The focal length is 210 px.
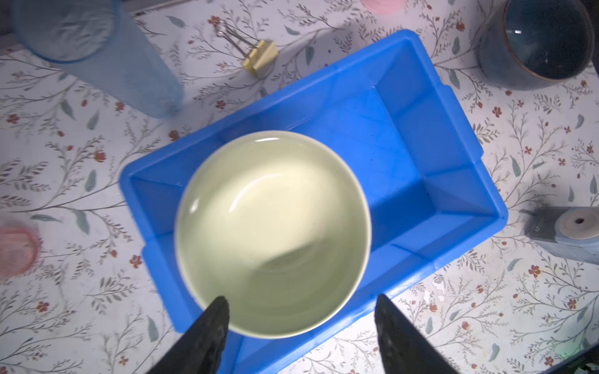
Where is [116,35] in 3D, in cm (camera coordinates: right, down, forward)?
(-15.9, -12.3, 18.3)

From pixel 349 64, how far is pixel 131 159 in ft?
1.06

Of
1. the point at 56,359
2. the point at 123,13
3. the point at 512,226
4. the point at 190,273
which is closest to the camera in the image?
the point at 190,273

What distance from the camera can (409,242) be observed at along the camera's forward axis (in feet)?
0.95

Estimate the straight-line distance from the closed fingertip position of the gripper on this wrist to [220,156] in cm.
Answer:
11.8

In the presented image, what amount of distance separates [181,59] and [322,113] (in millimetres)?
229

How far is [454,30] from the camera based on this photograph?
0.36m

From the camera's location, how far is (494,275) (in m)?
0.33

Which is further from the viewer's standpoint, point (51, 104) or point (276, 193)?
point (51, 104)

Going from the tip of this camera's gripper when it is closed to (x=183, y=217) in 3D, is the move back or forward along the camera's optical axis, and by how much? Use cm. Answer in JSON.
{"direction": "forward", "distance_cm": 6.6}

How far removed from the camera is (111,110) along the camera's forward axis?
0.31 metres

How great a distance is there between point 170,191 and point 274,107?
168 mm

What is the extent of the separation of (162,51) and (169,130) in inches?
4.52

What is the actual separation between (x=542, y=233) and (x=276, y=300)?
40.8cm

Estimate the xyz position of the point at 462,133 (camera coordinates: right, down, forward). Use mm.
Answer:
(188, -58, 243)

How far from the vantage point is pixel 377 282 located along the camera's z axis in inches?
9.52

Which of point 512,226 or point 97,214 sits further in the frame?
point 512,226

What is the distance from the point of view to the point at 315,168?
7.78 inches

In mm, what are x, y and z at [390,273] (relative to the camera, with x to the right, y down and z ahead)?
(106, 94, 246)

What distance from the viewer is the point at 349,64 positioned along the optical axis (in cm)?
23.7

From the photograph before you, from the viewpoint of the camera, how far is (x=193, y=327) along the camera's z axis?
0.243 ft

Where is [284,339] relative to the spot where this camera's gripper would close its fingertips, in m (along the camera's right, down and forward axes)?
(-0.016, 0.106, 0.137)

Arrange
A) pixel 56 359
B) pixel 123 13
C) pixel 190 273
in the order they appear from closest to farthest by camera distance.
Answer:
1. pixel 190 273
2. pixel 123 13
3. pixel 56 359

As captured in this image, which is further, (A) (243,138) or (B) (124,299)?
(B) (124,299)

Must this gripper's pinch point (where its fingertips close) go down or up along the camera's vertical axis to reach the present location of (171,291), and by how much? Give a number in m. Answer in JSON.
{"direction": "down", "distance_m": 0.046}

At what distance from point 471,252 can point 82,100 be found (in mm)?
629

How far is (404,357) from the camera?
6.9cm
